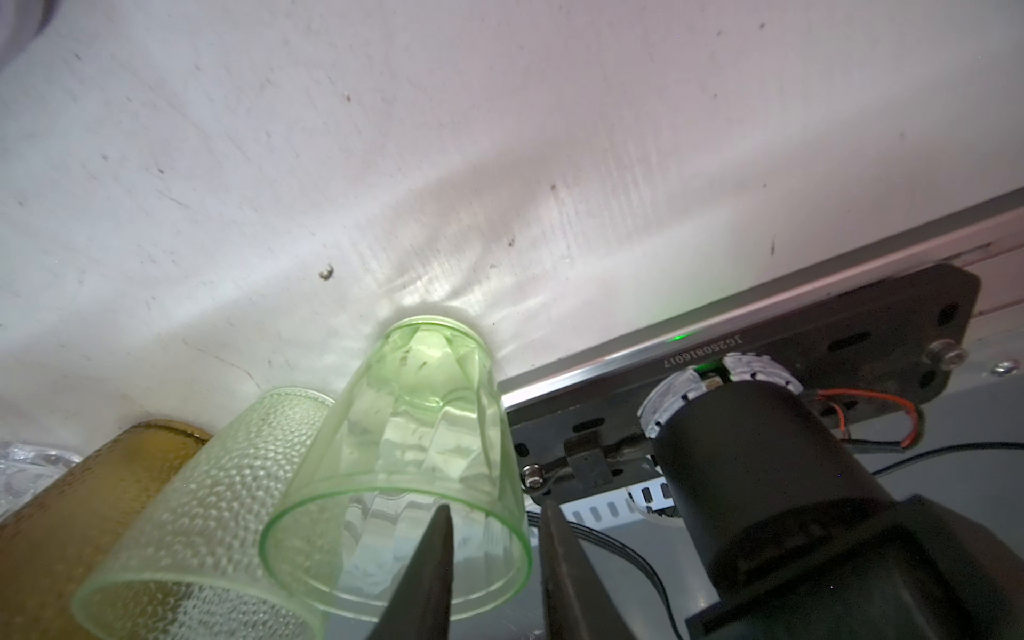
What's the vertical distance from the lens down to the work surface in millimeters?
approx. 124 millimetres

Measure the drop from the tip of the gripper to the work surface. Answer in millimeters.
approx. 74 millimetres

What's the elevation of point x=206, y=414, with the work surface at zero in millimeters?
approx. 0 millimetres

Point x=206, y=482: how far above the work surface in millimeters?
approx. 51 millimetres

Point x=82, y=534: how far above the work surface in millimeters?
approx. 54 millimetres

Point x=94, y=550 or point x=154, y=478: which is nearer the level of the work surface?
point x=154, y=478

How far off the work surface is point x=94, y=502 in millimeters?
approx. 43 millimetres

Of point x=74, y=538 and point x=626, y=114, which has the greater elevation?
point x=74, y=538

